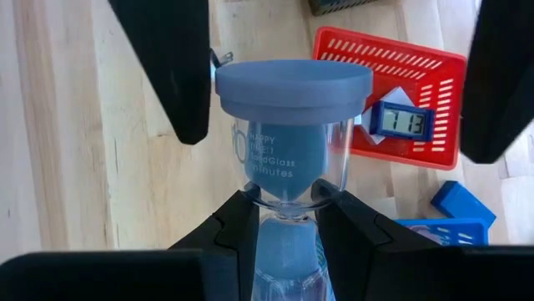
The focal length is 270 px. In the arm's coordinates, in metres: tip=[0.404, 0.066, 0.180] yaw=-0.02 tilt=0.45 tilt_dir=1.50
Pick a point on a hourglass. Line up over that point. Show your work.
Hourglass: pixel (292, 159)
Where the gripper would land: (291, 194)
Gap right in the image ~ -0.005 m
Gap up in the image ~ 0.012 m
Image right, in the arm's axes = (cos(yaw), sin(yaw)) = (cos(-0.02), sin(-0.02)) = (1.000, -0.020)
Image up, in the arm's axes = (-sin(yaw), cos(yaw)) = (0.020, 1.000)
Move = gap right * image right + gap up * image up = -0.005 * (1.000, -0.020) + 0.012 * (0.020, 1.000) = (-0.005, 0.012) m
New position = tip + move = (0.404, 0.066) + (-0.005, 0.012) = (0.399, 0.078) m
Length of the move = sqrt((-0.005)**2 + 0.012**2) = 0.013 m
Lined up before the move (within 0.02 m)? 0.013 < 0.02, so yes
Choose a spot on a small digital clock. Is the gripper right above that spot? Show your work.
Small digital clock: pixel (400, 119)
Where the gripper would land: (291, 194)
Gap right in the image ~ 0.134 m
Gap up in the image ~ 0.064 m
Image right, in the arm's axes = (cos(yaw), sin(yaw)) = (cos(-0.02), sin(-0.02)) = (1.000, -0.020)
Image up, in the arm's axes = (-sin(yaw), cos(yaw)) = (0.020, 1.000)
Move = gap right * image right + gap up * image up = 0.134 * (1.000, -0.020) + 0.064 * (0.020, 1.000) = (0.135, 0.061) m
New position = tip + move = (0.404, 0.066) + (0.135, 0.061) = (0.539, 0.127) m
Length of the move = sqrt(0.135**2 + 0.061**2) = 0.148 m
Lined up (within 0.02 m)? 0.148 >= 0.02, so no
